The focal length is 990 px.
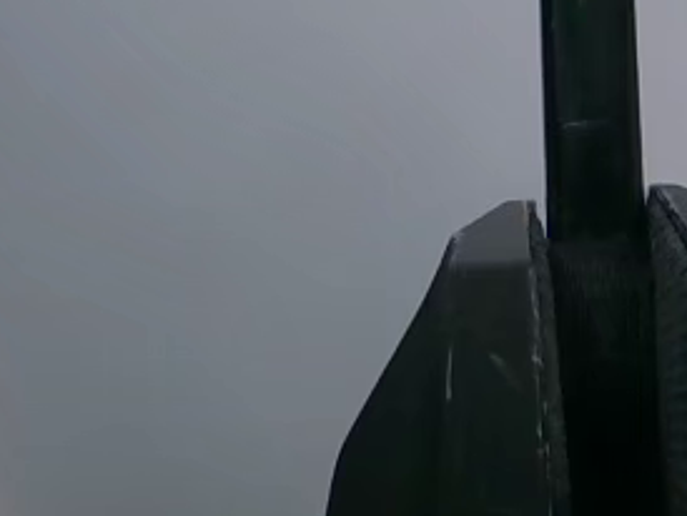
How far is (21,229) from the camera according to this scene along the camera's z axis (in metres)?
0.918

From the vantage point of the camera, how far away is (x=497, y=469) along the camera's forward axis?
0.062 meters

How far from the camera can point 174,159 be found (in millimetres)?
831

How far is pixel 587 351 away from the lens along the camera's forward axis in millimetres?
86

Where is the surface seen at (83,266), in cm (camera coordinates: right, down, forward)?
(-22.1, 0.5, 91.0)

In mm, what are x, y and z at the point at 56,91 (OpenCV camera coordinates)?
(-233, -139, 847)

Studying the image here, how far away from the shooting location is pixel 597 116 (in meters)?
0.091

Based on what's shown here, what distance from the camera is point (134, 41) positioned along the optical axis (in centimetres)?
80.5

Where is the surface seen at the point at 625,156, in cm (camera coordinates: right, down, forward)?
(2.7, -1.0, 9.1)

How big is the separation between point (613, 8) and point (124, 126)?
77.6 centimetres

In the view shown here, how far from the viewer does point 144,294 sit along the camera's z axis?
0.897m

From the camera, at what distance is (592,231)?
0.090 m

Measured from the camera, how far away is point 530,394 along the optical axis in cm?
6.7
